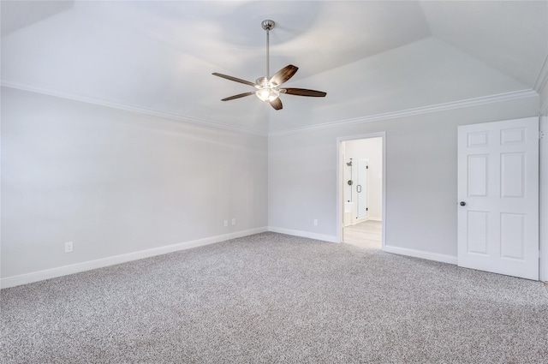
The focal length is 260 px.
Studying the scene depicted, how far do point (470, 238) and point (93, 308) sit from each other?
15.4ft

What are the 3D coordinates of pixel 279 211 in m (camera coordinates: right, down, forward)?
(0.13, 0.70, 6.18)

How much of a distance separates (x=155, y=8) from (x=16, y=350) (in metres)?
3.15

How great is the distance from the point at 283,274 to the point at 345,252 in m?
1.53

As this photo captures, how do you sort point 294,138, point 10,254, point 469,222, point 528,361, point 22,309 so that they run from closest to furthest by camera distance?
point 528,361 < point 22,309 < point 10,254 < point 469,222 < point 294,138

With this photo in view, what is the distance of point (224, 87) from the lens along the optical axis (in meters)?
4.43

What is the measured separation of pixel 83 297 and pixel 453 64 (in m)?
5.20

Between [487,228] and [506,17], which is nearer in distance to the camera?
[506,17]

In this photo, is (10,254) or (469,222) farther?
(469,222)

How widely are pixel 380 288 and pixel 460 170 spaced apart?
2114 millimetres

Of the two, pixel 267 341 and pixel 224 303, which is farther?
pixel 224 303

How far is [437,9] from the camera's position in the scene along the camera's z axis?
248 centimetres

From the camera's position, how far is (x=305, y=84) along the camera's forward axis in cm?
438

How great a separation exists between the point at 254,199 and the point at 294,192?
945 mm

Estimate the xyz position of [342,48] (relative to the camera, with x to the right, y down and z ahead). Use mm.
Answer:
(866, -1700, 3348)

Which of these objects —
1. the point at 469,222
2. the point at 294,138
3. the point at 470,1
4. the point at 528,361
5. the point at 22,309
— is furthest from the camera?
the point at 294,138

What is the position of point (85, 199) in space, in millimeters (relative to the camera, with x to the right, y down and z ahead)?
(-2638, 251, 3676)

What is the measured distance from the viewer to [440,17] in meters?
2.60

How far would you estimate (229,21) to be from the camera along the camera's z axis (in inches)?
111

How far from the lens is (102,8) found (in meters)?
2.68

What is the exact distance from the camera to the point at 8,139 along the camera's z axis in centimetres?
309

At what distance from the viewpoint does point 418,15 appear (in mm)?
2688

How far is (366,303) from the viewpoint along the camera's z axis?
2699mm
